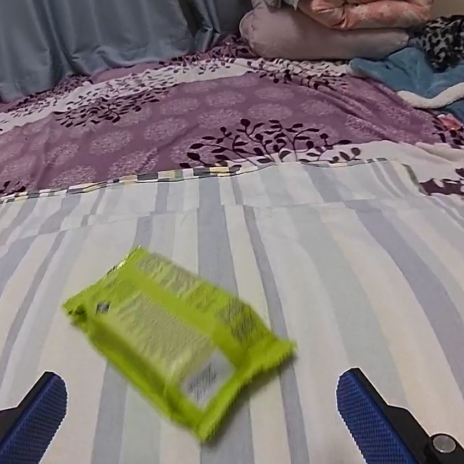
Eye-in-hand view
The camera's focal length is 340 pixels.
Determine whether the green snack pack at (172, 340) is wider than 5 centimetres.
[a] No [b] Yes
b
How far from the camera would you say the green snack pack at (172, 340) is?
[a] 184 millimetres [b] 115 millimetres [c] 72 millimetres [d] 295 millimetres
a
